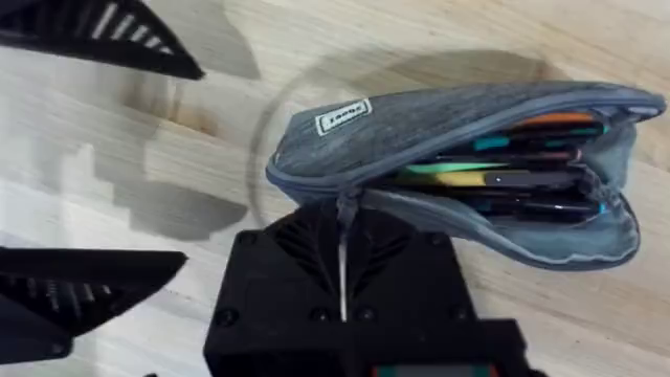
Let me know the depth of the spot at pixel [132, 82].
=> 28.9 centimeters
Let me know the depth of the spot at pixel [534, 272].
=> 30.5 centimeters
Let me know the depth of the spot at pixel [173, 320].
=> 32.9 centimeters
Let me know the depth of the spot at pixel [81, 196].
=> 30.9 centimeters
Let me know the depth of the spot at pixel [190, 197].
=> 30.5 centimeters
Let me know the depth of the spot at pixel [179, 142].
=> 29.7 centimeters
